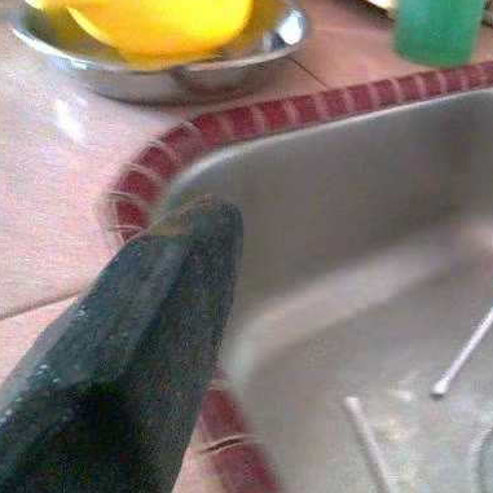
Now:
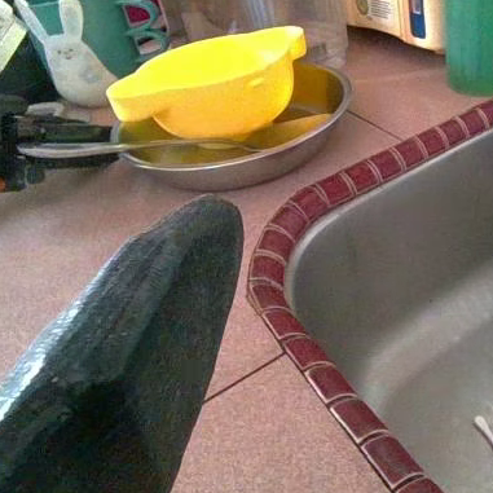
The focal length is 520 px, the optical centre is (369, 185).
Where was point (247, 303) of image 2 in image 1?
[102, 216]
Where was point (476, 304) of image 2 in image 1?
[375, 283]
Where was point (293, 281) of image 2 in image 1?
[166, 207]
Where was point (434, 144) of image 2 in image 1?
[363, 101]
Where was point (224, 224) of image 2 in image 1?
on the gripper
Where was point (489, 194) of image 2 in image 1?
[411, 170]
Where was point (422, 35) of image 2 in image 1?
out of view
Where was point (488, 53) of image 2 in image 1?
[439, 20]
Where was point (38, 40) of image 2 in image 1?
out of view
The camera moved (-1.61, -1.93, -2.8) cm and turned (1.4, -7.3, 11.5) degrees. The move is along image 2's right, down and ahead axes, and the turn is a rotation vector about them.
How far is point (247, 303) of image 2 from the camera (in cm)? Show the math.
Match in image 1: (102, 216)
Lens distortion: small
Corrected for the turn = (102, 216) rotated by (-1.4, 7.3, -11.5) degrees = (192, 270)
Disparity in x = 192 - 247 = -55 px
Pixels from centre = 192 - 369 = -177 px
Depth = (focal length * move right - pixels from centre * move ahead) / disparity = (520 * (-1.61) - (-177) * (-2.8)) / (-55) = (-837.2 - 495.6) / (-55) = -1332.8 / (-55) = 24.2 cm
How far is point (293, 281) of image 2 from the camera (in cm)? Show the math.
Match in image 1: (166, 207)
Lens distortion: small
Corrected for the turn = (166, 207) rotated by (-1.4, 7.3, -11.5) degrees = (248, 251)
Disparity in x = 248 - 293 = -45 px
Pixels from centre = 248 - 369 = -121 px
Depth = (focal length * move right - pixels from centre * move ahead) / disparity = (520 * (-1.61) - (-121) * (-2.8)) / (-45) = (-837.2 - 338.8) / (-45) = -1176 / (-45) = 26.1 cm
